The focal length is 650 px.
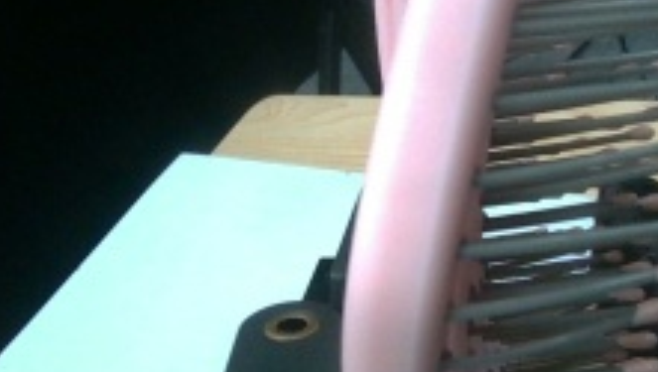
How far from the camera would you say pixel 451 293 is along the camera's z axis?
2.33 inches

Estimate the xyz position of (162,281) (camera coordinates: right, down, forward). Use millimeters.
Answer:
(-110, 65, 464)

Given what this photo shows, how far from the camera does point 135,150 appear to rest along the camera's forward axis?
1218 millimetres

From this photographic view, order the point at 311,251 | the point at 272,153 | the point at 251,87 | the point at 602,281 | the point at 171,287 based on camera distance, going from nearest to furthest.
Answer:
the point at 602,281
the point at 311,251
the point at 171,287
the point at 272,153
the point at 251,87

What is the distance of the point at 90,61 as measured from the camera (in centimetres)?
113.9

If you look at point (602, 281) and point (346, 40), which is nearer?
point (602, 281)

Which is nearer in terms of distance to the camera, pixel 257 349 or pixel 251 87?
pixel 257 349

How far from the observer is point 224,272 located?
0.435 metres

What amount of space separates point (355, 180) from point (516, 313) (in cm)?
36.7

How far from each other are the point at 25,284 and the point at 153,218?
69.1cm

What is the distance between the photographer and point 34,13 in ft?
3.510

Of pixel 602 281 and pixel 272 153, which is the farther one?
pixel 272 153

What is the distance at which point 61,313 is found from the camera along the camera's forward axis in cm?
49.9

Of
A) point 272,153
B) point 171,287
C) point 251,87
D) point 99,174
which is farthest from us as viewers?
point 251,87

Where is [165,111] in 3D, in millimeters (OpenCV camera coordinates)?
(-290, -136, 1252)

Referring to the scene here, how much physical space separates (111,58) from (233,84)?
25.7 cm

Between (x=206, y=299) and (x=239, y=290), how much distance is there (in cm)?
2.5

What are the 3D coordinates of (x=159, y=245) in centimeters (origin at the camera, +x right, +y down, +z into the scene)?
(-12.0, 4.3, 49.8)

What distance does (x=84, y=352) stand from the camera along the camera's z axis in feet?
1.483

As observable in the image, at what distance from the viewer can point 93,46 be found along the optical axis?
1141mm

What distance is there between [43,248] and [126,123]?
24.4cm

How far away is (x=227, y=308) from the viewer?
0.408m

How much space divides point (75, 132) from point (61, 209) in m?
0.128
